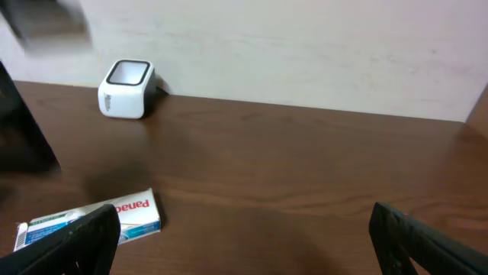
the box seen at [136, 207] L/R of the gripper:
Left.
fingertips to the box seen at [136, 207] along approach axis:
14 cm.
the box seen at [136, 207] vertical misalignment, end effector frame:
Down by 11 cm.
